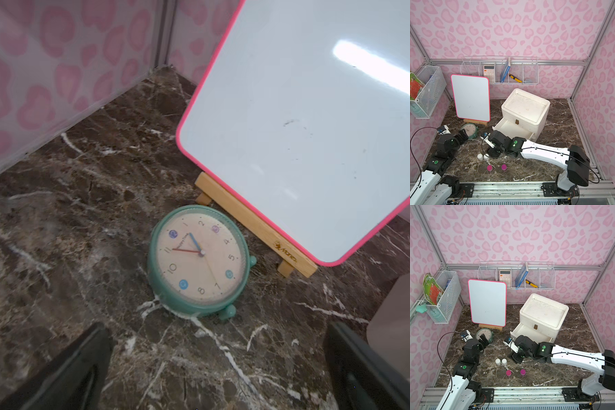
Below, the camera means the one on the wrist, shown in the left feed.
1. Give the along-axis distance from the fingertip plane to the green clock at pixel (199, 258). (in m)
Depth-wise, along the approach, the green clock at pixel (199, 258) lies in front of the fingers by 0.153 m.
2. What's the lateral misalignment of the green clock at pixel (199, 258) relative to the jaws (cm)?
Laterally, the green clock at pixel (199, 258) lies away from the gripper tips by 2.3 cm to the left.
